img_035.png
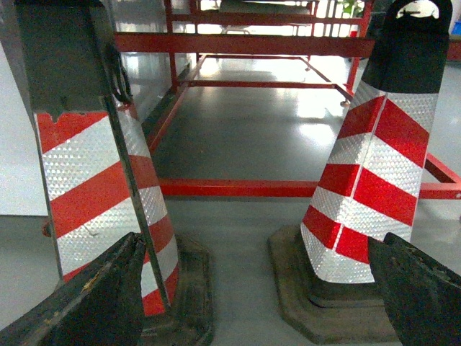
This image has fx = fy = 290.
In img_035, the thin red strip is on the right.
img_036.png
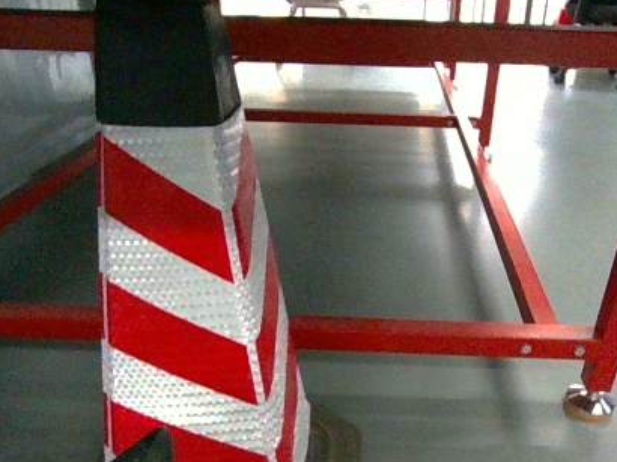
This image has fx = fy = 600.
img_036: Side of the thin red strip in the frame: left.
